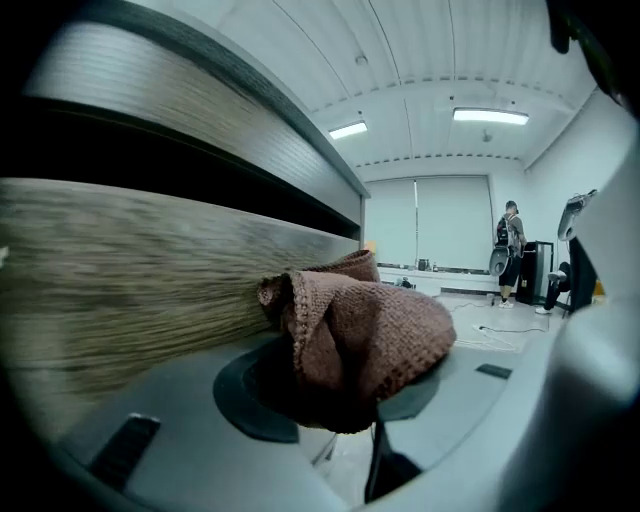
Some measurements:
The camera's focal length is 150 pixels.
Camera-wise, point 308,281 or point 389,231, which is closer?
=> Point 308,281 is the nearer one.
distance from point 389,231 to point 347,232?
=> I get 3.51 m.
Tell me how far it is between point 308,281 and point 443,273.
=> Straight line: 3.51 m.
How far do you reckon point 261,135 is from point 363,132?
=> I'd say 3.24 m.
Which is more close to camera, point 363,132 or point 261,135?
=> It's point 261,135.
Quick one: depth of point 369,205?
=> It's roughly 3.59 m from the lens.
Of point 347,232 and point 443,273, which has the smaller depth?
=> The closer one is point 347,232.
